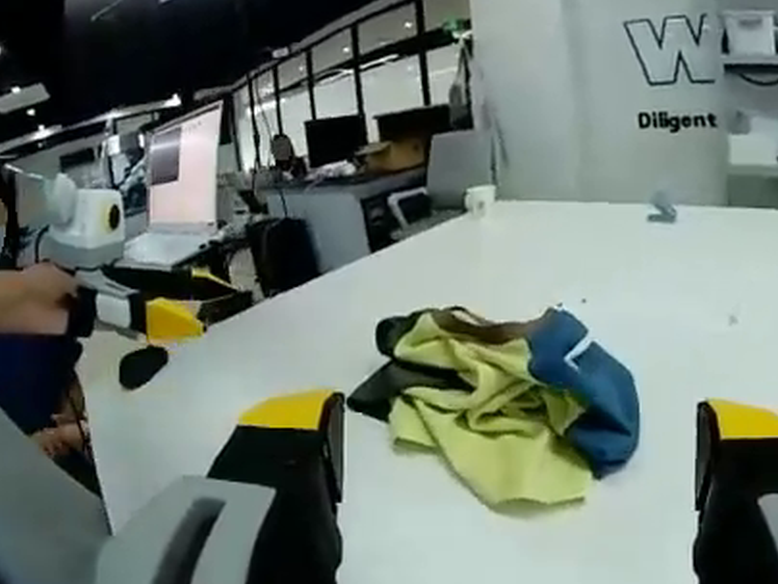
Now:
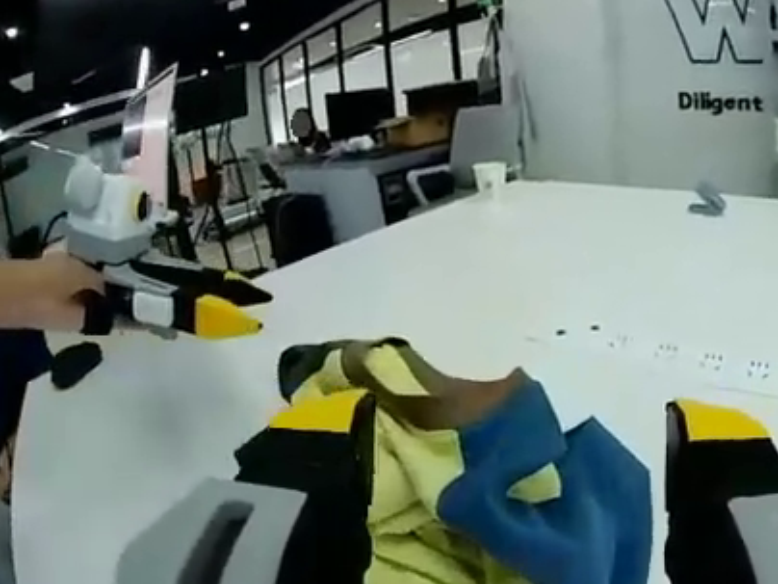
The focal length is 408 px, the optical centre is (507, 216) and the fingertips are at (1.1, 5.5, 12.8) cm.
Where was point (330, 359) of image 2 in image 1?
[421, 320]
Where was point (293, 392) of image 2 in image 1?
[393, 349]
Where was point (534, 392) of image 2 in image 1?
[566, 316]
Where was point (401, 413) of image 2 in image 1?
[481, 340]
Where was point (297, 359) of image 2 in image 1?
[390, 327]
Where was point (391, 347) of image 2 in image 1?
[460, 310]
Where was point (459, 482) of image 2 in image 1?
[535, 360]
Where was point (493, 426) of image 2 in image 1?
[549, 332]
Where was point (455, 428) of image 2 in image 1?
[522, 337]
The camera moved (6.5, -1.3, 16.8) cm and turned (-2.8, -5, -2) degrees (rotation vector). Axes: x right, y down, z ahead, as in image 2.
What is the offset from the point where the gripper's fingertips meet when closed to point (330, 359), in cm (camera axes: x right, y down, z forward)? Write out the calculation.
In image 1: (421, 320)
Lens distortion: too large to triangulate
Depth by eye ≈ 24.9 cm
Right of the camera ≈ -12.2 cm
Down from the camera ≈ 9.8 cm
Offset = (right, down, depth) - fingertips = (-12.2, 9.8, 24.9) - (1.1, 5.5, 12.8) = (-13.3, 4.3, 12.1) cm
Would the fingertips close on that exact spot? no
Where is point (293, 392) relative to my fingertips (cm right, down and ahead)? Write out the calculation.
In image 1: (393, 349)
Lens distortion: too large to triangulate
Depth by eye ≈ 24.2 cm
Right of the camera ≈ -15.3 cm
Down from the camera ≈ 12.5 cm
Offset = (right, down, depth) - fingertips = (-15.3, 12.5, 24.2) - (1.1, 5.5, 12.8) = (-16.4, 7.0, 11.4) cm
Would the fingertips close on that exact spot? no
